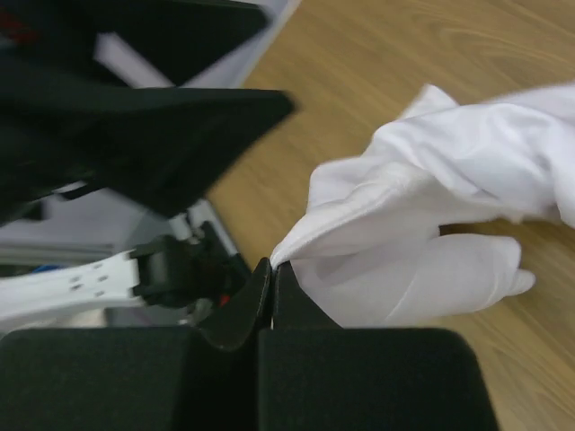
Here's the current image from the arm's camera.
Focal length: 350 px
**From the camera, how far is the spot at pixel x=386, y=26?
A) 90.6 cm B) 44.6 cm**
B

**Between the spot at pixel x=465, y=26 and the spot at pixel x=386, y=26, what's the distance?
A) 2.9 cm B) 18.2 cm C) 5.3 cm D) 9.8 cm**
D

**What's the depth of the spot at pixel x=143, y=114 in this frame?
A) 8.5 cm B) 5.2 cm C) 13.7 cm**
C

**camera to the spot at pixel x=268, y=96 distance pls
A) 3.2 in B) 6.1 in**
B

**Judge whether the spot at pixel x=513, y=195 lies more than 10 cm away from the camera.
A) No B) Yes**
B

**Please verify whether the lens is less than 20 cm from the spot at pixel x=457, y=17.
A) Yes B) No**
B

